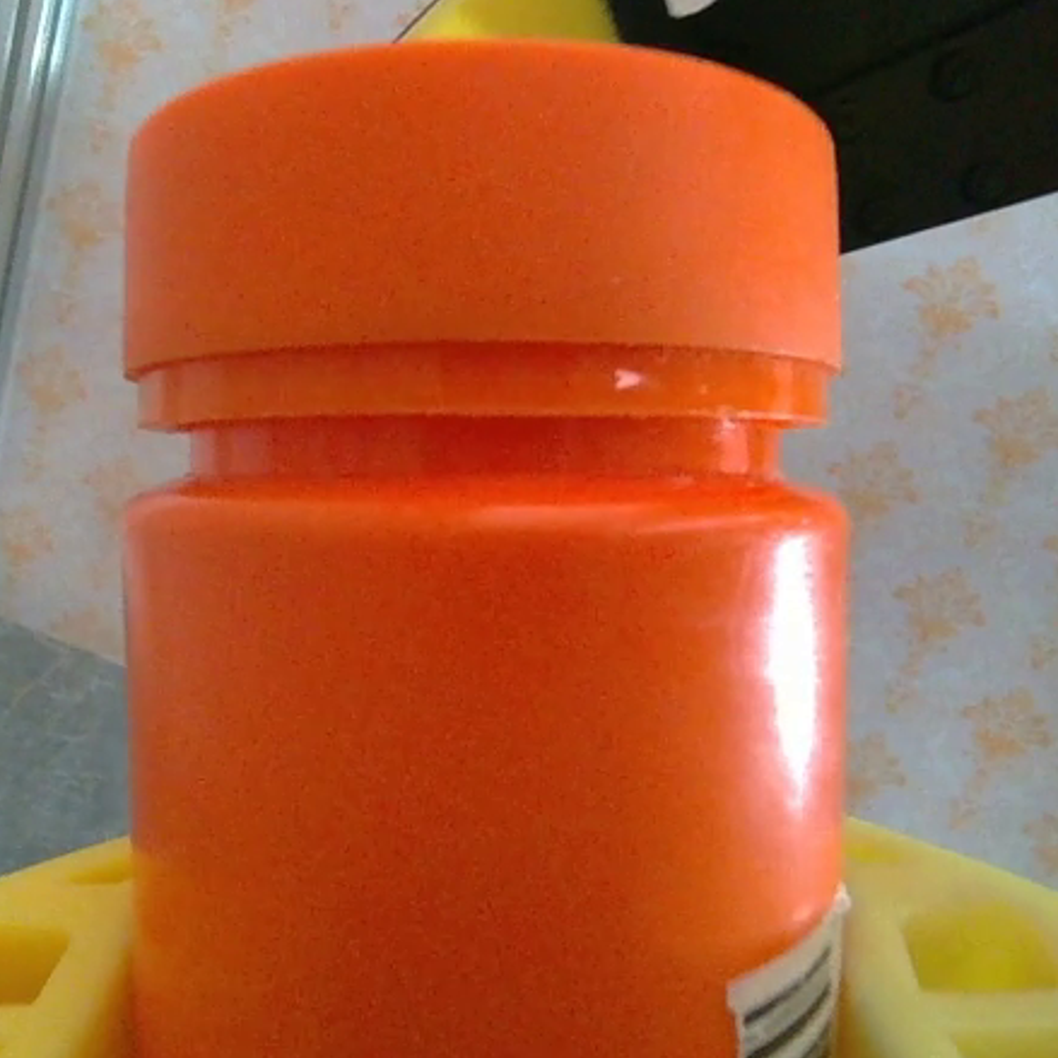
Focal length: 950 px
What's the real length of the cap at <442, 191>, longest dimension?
4 cm

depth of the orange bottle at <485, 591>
5 cm

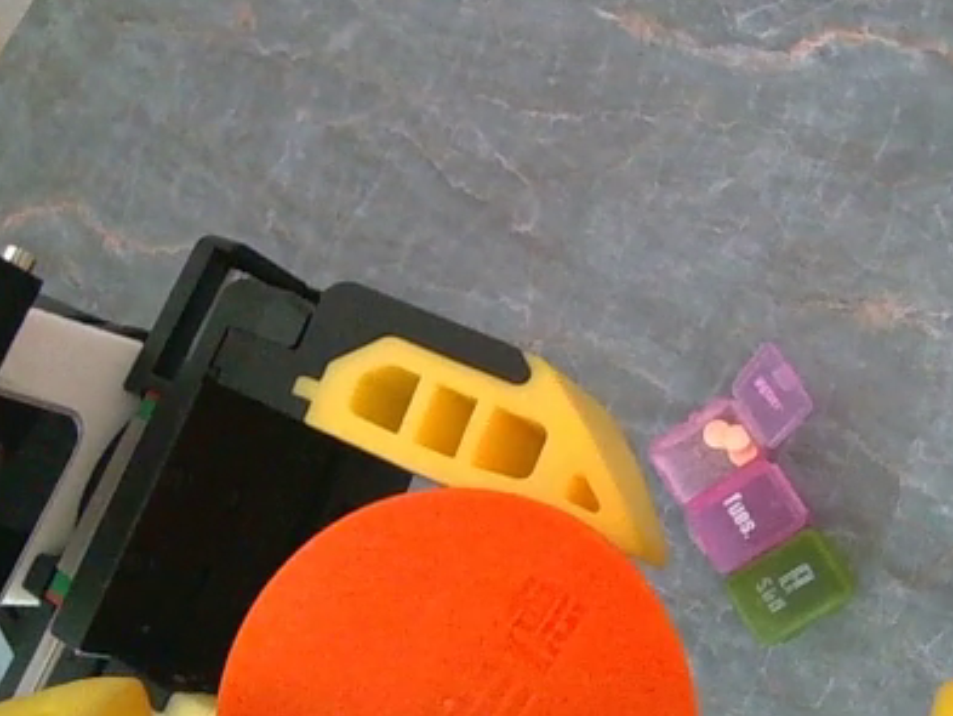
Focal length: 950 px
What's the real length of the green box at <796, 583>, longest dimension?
4 cm

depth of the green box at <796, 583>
33 cm

